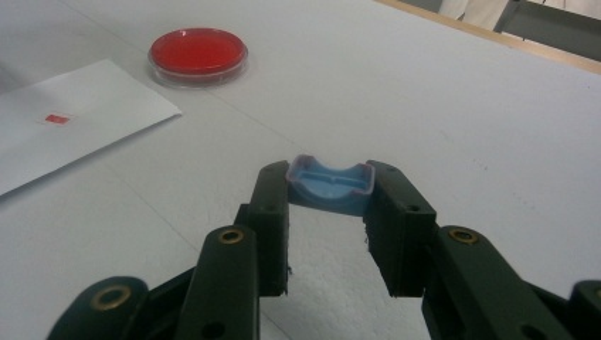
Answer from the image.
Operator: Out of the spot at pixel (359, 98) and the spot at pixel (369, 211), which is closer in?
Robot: spot at pixel (369, 211)
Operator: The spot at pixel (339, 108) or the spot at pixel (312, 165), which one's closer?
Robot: spot at pixel (312, 165)
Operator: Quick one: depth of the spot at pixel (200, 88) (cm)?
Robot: 24.1
